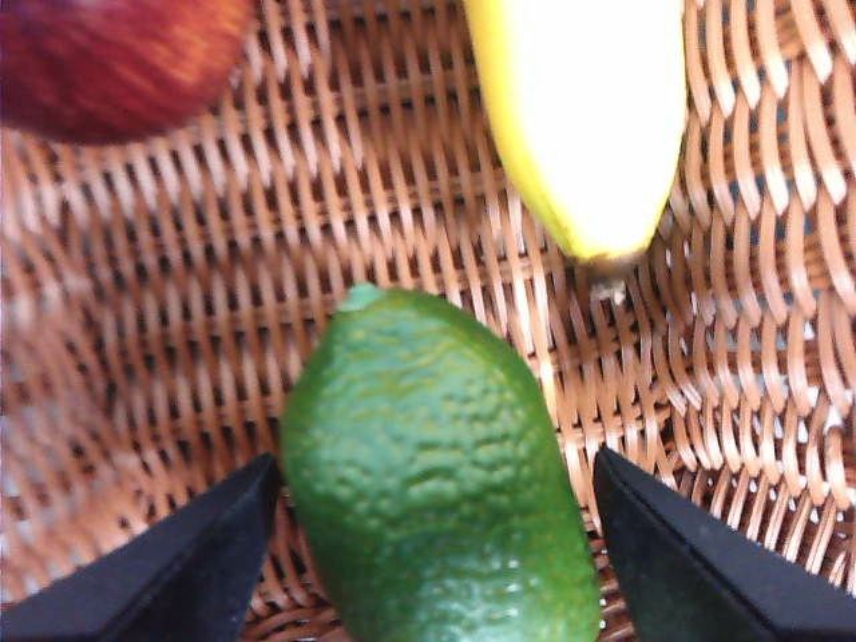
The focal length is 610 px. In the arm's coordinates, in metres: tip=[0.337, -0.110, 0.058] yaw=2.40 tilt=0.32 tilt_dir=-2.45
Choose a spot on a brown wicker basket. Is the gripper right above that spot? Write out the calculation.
Brown wicker basket: at (179, 264)
Where the gripper would land: (442, 467)
Offset right in the image ~ -0.061 m
Offset up in the image ~ 0.043 m
Image right, in the arm's axes = (cos(yaw), sin(yaw)) = (cos(2.40), sin(2.40)) = (-0.737, 0.675)
Image up, in the arm's axes = (-sin(yaw), cos(yaw)) = (-0.675, -0.737)
Move = offset right * image right + offset up * image up = -0.061 * (-0.737, 0.675) + 0.043 * (-0.675, -0.737) = (0.016, -0.073) m
Goal = tip + move = (0.337, -0.110) + (0.016, -0.073) = (0.353, -0.183) m
Distance to move = sqrt(0.016**2 + (-0.073)**2) = 0.075 m
Lined up (within 0.02 m)? 0.075 >= 0.02, so no
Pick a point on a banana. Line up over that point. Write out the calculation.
Banana: at (581, 76)
Where the gripper would land: (442, 467)
Offset right in the image ~ 0.025 m
Offset up in the image ~ 0.073 m
Image right, in the arm's axes = (cos(yaw), sin(yaw)) = (cos(2.40), sin(2.40)) = (-0.737, 0.675)
Image up, in the arm's axes = (-sin(yaw), cos(yaw)) = (-0.675, -0.737)
Move = offset right * image right + offset up * image up = 0.025 * (-0.737, 0.675) + 0.073 * (-0.675, -0.737) = (-0.068, -0.037) m
Goal = tip + move = (0.337, -0.110) + (-0.068, -0.037) = (0.269, -0.147) m
Distance to move = sqrt((-0.068)**2 + (-0.037)**2) = 0.077 m
Lined up to begin with (within 0.02 m)? 0.077 >= 0.02, so no
